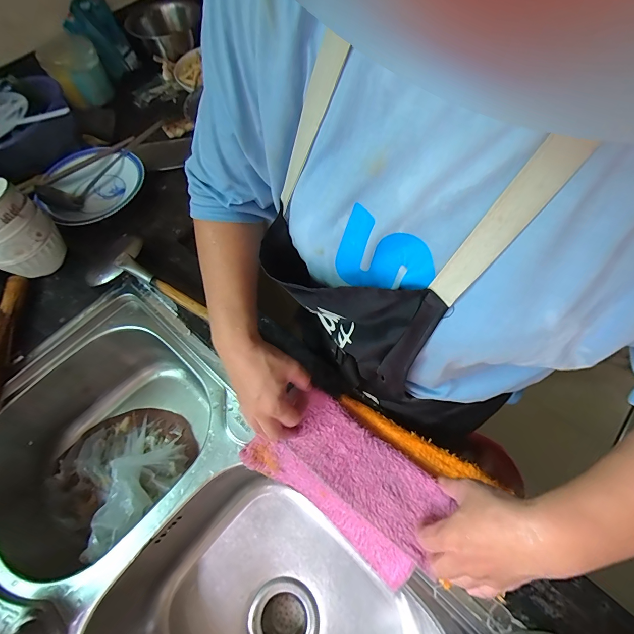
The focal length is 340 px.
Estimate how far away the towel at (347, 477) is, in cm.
44.1
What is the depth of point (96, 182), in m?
0.65
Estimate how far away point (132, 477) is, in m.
0.54
